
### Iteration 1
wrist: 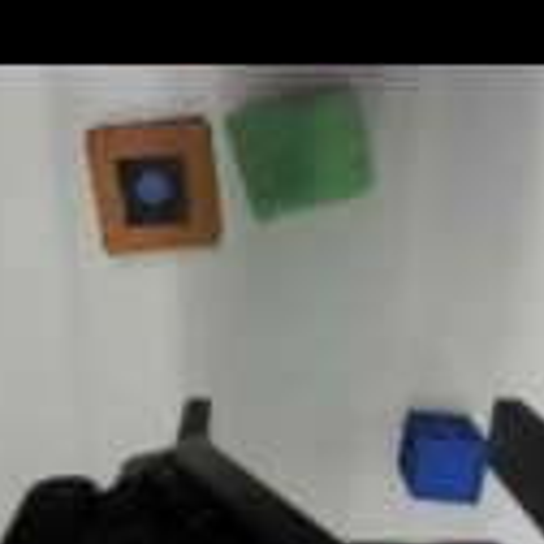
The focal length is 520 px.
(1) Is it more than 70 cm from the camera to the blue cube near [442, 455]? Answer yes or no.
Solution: No.

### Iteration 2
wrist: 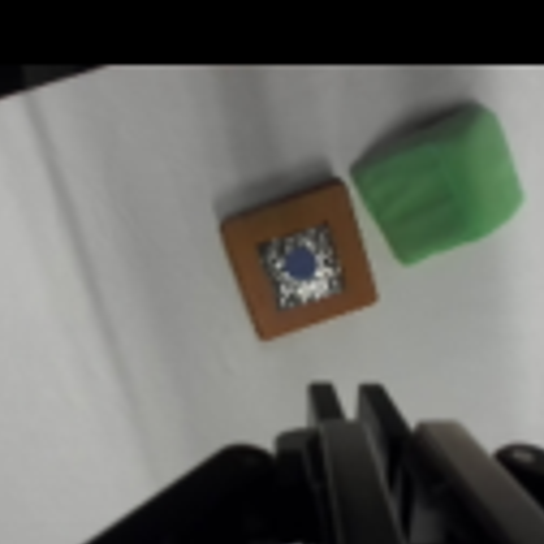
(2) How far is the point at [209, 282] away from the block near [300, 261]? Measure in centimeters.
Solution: ~7.8 cm.
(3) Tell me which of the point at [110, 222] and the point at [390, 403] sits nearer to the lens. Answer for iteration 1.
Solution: The point at [110, 222].
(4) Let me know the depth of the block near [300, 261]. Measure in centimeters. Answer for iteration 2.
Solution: ~36.6 cm.

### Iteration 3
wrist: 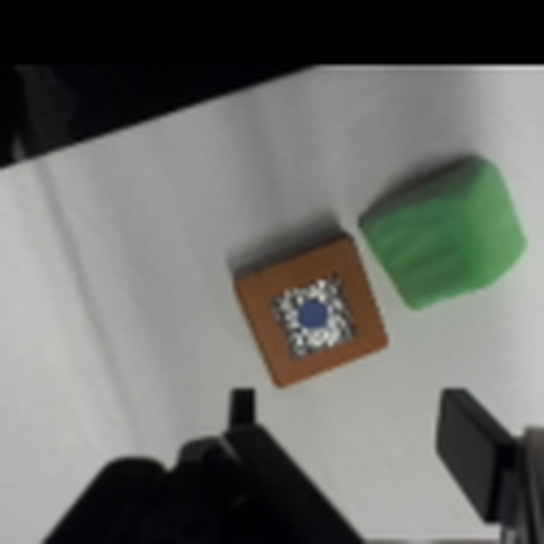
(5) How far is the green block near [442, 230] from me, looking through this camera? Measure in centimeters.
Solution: ~36.8 cm.
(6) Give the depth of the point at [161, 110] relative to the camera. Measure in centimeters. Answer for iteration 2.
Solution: ~38.1 cm.
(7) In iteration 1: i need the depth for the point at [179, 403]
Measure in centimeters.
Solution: ~45.6 cm.
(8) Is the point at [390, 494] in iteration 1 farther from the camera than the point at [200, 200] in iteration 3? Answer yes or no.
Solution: Yes.
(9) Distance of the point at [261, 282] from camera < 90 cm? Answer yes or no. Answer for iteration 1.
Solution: Yes.
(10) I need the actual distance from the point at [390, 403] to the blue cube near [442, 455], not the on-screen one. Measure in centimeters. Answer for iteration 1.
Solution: ~6.3 cm.
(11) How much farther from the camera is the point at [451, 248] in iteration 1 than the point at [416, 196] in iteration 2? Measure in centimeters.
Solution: 7.6 cm.
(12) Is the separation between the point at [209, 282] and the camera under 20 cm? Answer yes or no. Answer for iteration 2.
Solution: No.
